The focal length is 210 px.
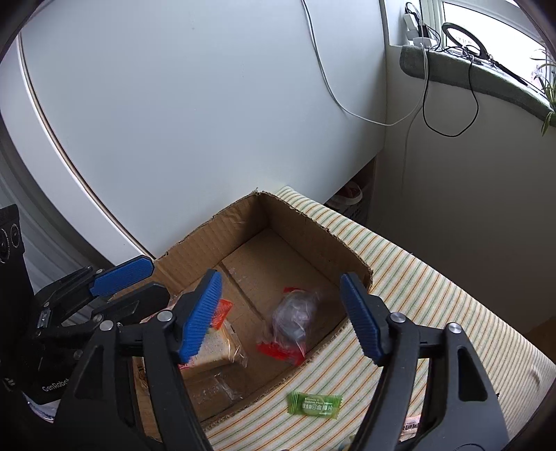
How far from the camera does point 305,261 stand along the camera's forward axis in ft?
0.785

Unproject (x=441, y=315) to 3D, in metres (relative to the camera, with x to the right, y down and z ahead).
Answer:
(0.170, 0.101, 0.159)

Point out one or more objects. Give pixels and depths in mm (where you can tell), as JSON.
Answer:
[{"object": "cardboard box", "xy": [313, 236], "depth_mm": 209}, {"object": "green wrapped candy", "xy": [315, 404]}, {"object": "striped cloth", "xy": [434, 312], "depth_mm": 164}]

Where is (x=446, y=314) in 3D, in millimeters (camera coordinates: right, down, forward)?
(177, 101, 157)

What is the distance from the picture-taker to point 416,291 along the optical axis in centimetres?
18.5

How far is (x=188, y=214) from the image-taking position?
0.256 meters

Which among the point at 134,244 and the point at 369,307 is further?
the point at 134,244

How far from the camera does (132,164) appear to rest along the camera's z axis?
0.177m

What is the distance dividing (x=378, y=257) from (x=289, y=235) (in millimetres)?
108

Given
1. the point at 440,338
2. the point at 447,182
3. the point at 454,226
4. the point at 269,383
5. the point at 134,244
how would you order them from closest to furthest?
1. the point at 440,338
2. the point at 269,383
3. the point at 134,244
4. the point at 447,182
5. the point at 454,226

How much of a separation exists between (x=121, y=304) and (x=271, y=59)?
0.971 feet

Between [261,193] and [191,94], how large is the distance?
13.8 centimetres

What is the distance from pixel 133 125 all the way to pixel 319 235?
8.37 inches

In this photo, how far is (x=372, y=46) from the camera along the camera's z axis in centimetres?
31.7

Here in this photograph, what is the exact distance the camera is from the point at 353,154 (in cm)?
46.4

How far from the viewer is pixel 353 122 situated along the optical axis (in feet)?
1.324

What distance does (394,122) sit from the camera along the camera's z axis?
473 millimetres

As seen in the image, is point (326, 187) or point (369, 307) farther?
point (326, 187)
